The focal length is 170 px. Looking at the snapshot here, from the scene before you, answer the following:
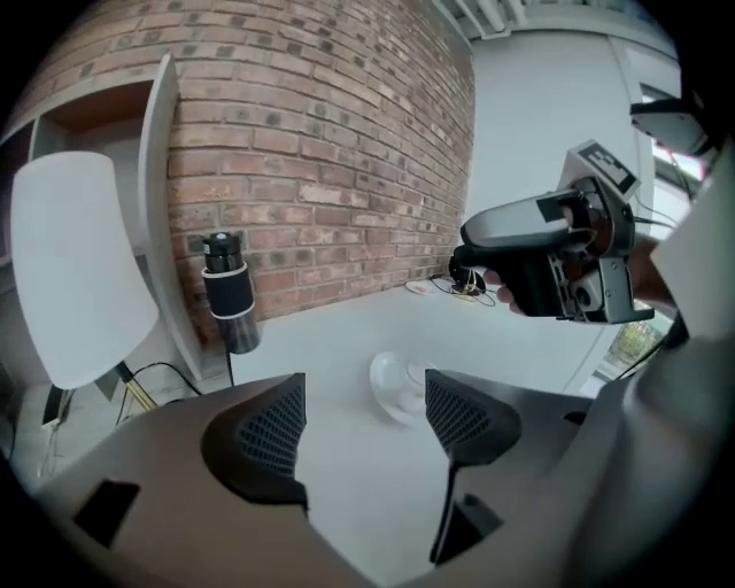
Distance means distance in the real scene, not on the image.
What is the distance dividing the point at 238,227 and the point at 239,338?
24.6 cm

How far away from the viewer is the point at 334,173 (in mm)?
425

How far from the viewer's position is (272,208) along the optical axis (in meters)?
0.363

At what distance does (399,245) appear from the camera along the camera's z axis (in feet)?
2.327

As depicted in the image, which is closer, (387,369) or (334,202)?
(387,369)

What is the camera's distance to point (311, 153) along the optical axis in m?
0.362

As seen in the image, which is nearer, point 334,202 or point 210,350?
point 210,350

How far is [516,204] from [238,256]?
39.0 cm

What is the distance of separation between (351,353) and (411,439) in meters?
0.218

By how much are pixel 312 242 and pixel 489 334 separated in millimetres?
633

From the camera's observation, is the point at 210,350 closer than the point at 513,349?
Yes

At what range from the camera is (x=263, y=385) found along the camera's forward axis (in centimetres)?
6.4

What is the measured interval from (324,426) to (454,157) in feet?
3.948

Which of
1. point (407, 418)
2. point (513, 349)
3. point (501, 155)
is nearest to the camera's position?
point (407, 418)

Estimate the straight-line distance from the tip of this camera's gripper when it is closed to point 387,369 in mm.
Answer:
262

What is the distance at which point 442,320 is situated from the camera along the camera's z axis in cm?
56.4

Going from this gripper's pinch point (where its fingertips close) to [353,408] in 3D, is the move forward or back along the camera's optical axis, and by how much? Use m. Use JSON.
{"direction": "forward", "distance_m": 0.152}

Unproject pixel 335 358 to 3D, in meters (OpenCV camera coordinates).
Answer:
(-0.069, 0.150, 0.365)

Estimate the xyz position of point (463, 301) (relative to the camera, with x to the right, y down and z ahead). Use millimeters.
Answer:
(447, 47, 742)

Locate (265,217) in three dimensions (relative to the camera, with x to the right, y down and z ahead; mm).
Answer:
(-242, -177, 362)

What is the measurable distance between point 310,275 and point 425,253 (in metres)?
0.617

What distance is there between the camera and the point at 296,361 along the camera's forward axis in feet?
1.122

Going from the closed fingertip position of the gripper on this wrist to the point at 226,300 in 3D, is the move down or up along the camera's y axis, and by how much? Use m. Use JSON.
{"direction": "up", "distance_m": 0.037}

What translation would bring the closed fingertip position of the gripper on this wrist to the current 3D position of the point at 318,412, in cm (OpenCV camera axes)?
(-8.8, 14.8, 13.6)

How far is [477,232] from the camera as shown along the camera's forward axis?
4.24 inches

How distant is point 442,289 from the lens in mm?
834

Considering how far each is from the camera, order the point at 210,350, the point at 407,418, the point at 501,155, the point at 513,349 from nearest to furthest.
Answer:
the point at 407,418 → the point at 210,350 → the point at 513,349 → the point at 501,155
